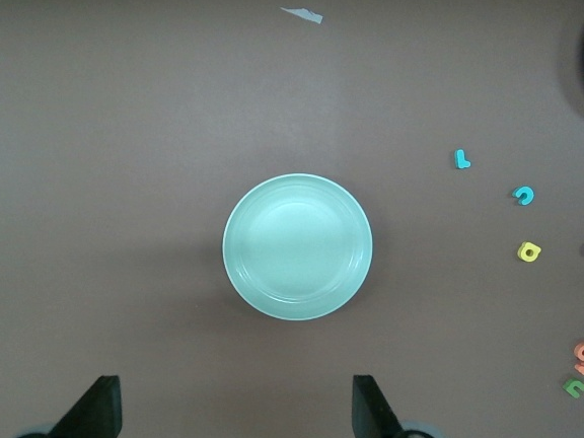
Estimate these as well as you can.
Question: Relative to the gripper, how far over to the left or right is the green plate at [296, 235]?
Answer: right 56 millimetres

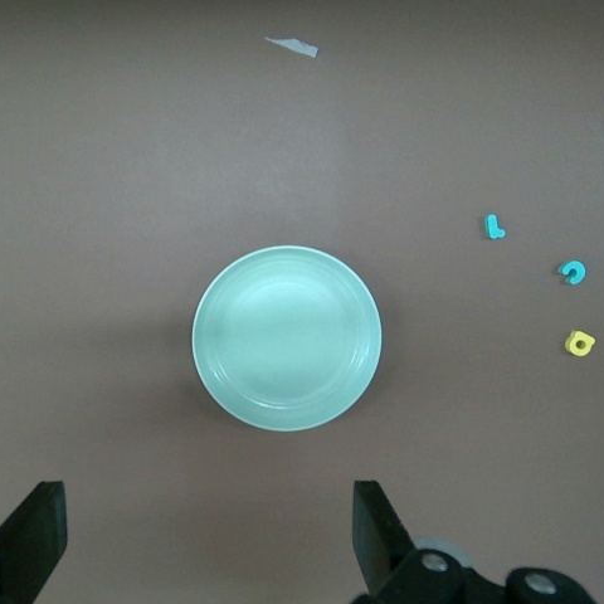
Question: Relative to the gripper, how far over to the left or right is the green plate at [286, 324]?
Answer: right 58 millimetres

